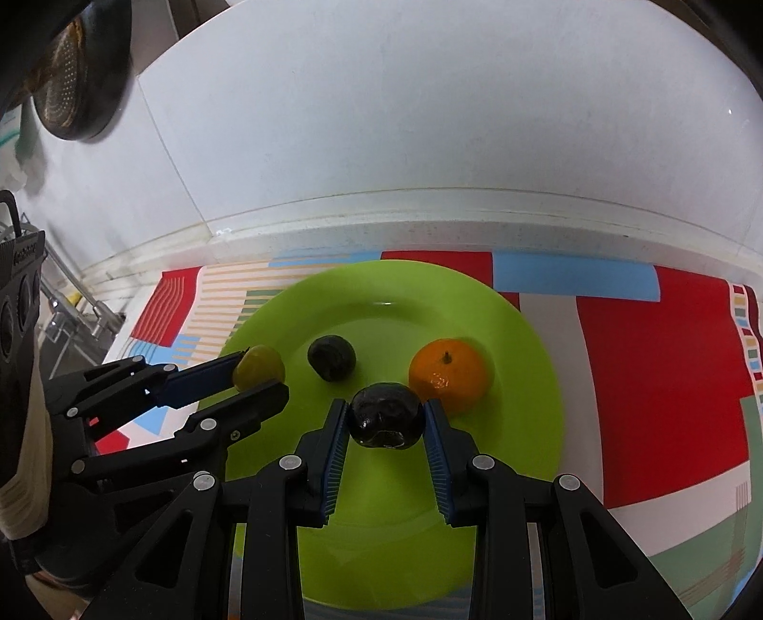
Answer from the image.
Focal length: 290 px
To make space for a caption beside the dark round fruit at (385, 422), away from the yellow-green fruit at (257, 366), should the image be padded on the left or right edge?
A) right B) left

A

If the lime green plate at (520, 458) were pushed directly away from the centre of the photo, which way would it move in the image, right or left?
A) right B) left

A

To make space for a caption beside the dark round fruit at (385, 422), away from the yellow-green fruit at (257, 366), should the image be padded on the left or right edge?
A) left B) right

B

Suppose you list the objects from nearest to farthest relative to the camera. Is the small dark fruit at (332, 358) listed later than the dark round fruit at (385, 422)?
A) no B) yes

B

